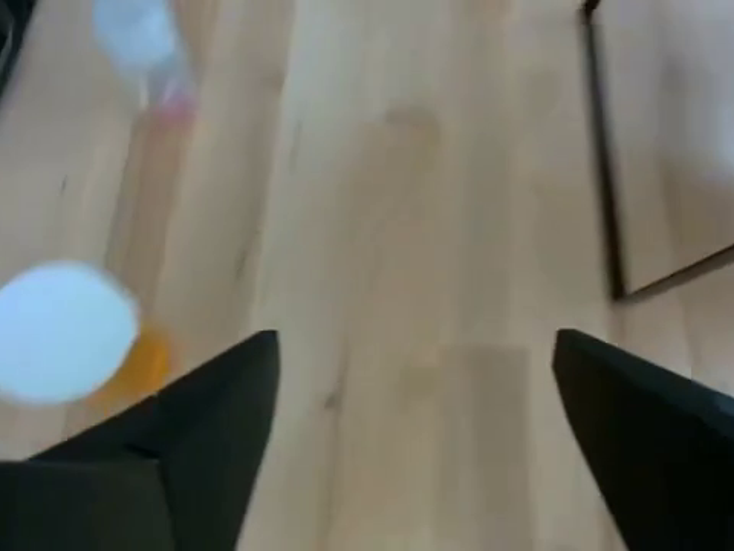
Tell me the distance from the camera to pixel column 617, row 242. Measure in centimeters. No need to be exact. Answer in JSON.

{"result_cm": 26}

What distance is pixel column 331, row 83 from the camera at? Measure in centimeters. No need to be exact. Answer in JSON.

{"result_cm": 28}

Need the farther of pixel column 289, row 368 and pixel column 104, row 78 from the camera. Answer in JSON.

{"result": "pixel column 104, row 78"}

